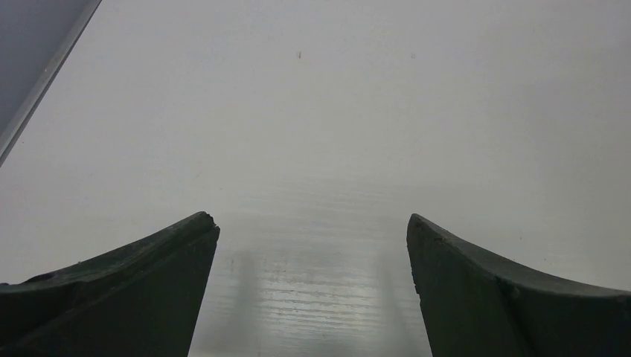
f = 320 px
Looking at this photo, would you say pixel (276, 69) is nearer to the camera than pixel (334, 264)? Answer: No.
What's the extra depth of pixel (539, 143) beyond pixel (308, 239) (centimeters)? Answer: The gap is 3.0 cm.
Estimate the camera's range to pixel (190, 247). (in centimeters) Answer: About 11.8 cm from the camera.
What's the distance to pixel (76, 15) from the camera position (centimeters)? Answer: 31.0 cm, roughly.
dist pixel (187, 251) to pixel (276, 69) (centimeters)? Answer: Around 17.9 cm, point to point.
how far is it pixel (334, 264) to pixel (190, 247)
(in centimeters) Answer: That's roughly 8.8 cm.
